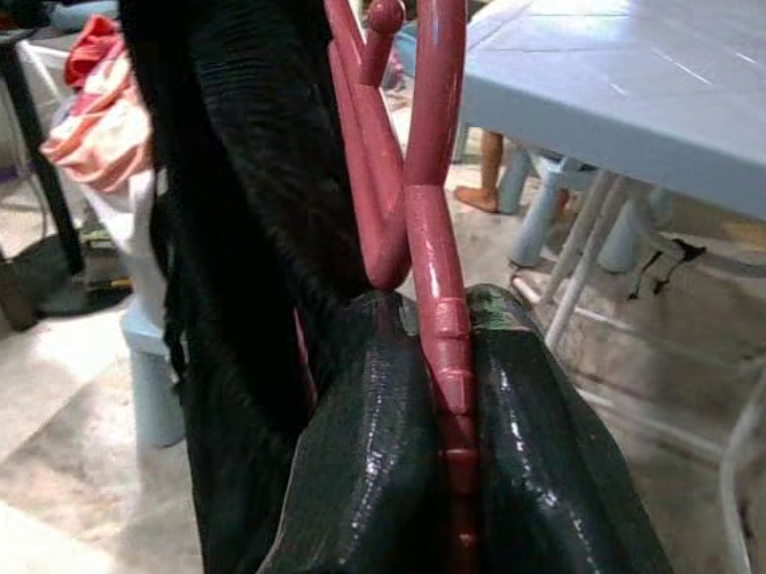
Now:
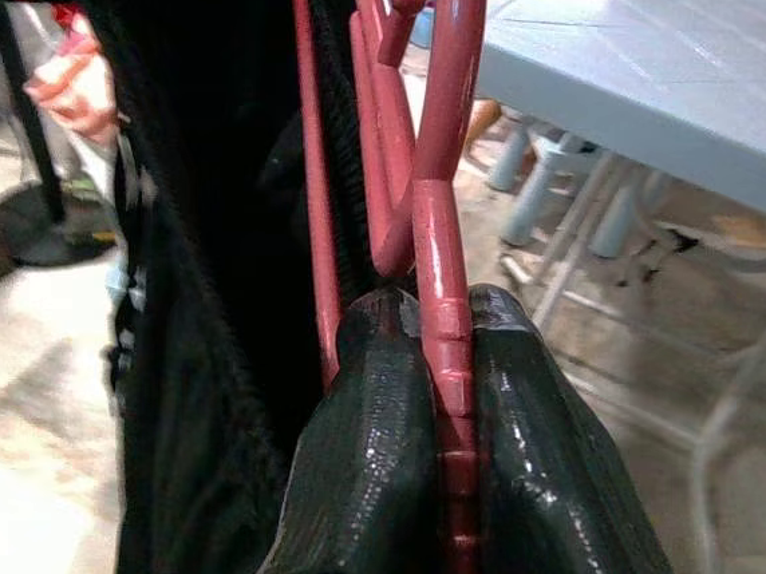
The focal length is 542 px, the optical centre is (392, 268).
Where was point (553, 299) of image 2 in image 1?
[565, 316]
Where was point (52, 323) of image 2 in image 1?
[74, 370]
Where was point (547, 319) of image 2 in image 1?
[560, 337]
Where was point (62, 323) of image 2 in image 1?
[83, 370]
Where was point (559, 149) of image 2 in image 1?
[560, 168]
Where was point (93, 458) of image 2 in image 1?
[117, 502]
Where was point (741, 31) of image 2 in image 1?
[721, 44]
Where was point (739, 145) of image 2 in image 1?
[719, 152]
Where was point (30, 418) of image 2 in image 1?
[56, 466]
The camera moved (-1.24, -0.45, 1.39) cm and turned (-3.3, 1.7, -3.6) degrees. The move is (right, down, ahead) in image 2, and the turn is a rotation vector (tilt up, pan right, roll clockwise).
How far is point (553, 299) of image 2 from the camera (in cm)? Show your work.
Same point in image 1: (565, 316)
Lens distortion: small
With the camera's turn undone = (565, 316) rotated by (3.3, -1.7, 3.6) degrees = (544, 295)
Shift in x = 544 - 553 = -9 px, too small to triangulate
Depth by eye ≈ 89.4 cm
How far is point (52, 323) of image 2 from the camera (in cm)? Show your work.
Same point in image 1: (74, 370)
Lens distortion: small
With the camera's turn undone = (74, 370) rotated by (3.3, -1.7, 3.6) degrees = (50, 319)
Shift in y = 319 - 323 = -4 px, too small to triangulate
Depth by eye ≈ 100.3 cm
